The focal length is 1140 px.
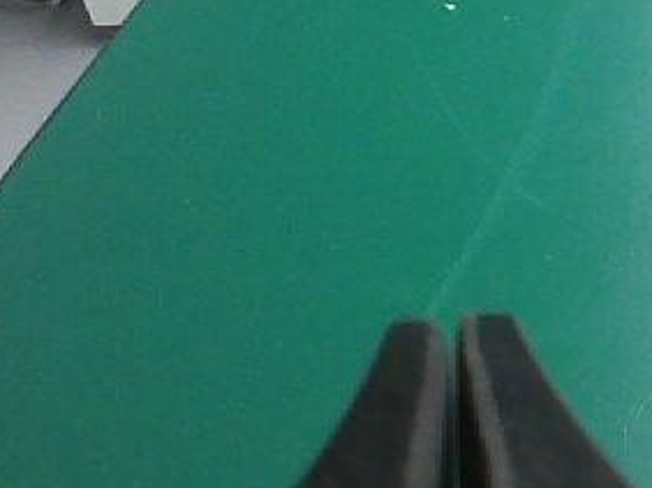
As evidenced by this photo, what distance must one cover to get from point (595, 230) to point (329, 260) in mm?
88

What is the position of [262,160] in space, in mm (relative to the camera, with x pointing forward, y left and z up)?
(424, 23, 31)

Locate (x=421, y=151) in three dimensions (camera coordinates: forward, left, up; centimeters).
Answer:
(41.0, -3.4, 3.3)

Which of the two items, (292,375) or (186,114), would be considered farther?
(186,114)

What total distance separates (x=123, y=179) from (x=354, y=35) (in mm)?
111

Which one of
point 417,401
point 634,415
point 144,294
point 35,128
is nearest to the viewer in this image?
point 417,401

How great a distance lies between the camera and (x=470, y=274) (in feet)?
1.196

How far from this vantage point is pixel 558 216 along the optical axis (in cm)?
37.3

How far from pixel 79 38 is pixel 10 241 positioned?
158.5 cm

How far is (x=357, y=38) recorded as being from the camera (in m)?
0.467

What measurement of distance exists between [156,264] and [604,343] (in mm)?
154

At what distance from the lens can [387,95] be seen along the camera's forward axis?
0.436 m

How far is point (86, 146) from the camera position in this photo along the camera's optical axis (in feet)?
1.481

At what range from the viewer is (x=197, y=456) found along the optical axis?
34.1cm

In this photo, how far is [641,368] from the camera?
0.327 m

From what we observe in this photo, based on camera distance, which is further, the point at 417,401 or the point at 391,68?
the point at 391,68

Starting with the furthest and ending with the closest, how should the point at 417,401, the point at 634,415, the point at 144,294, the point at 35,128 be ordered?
the point at 35,128
the point at 144,294
the point at 634,415
the point at 417,401

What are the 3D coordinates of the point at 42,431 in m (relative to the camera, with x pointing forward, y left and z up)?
(0.360, 0.083, -0.054)

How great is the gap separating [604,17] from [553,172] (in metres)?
0.092

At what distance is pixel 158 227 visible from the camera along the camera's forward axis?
1.348 ft

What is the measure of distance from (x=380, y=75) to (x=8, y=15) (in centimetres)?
172.0

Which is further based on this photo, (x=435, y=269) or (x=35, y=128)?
(x=35, y=128)

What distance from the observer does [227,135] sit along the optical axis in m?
0.439
